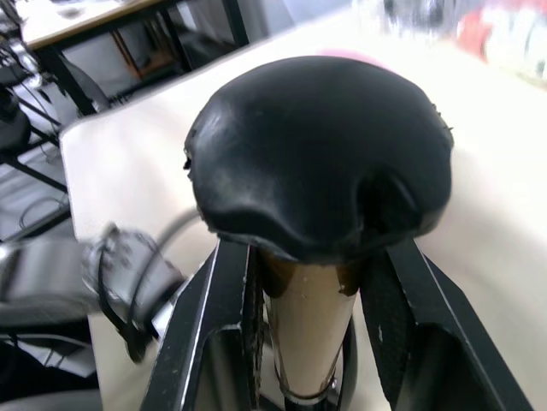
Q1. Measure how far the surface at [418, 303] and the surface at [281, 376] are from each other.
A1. around 7.2 cm

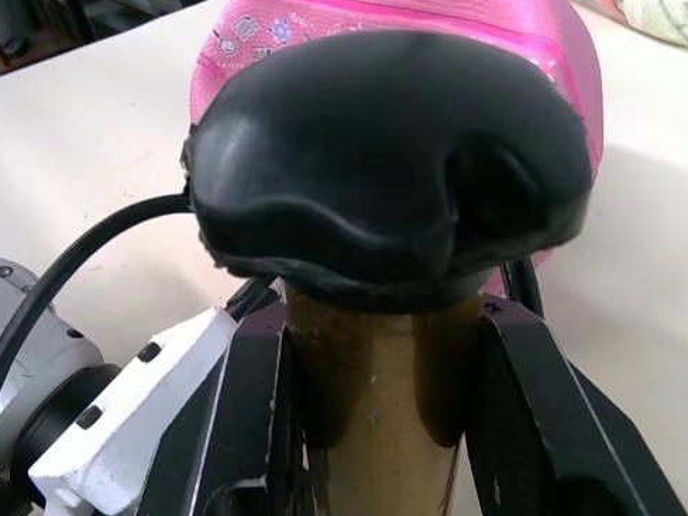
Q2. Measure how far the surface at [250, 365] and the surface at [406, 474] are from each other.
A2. around 3.2 cm

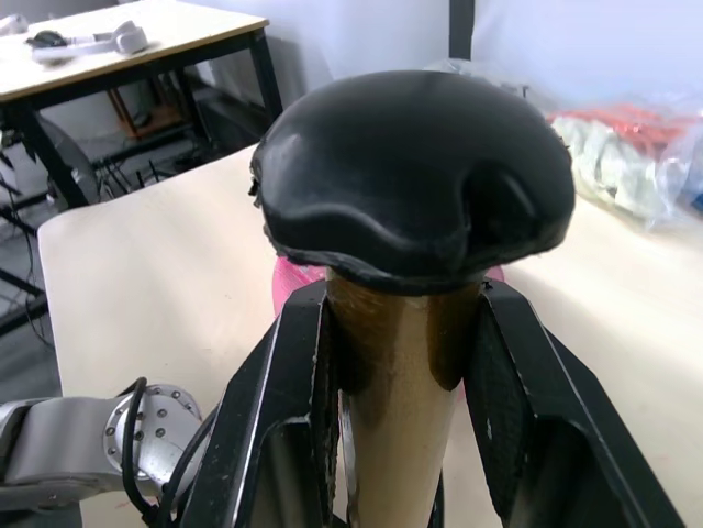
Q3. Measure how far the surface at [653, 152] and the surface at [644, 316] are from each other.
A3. around 23.9 cm

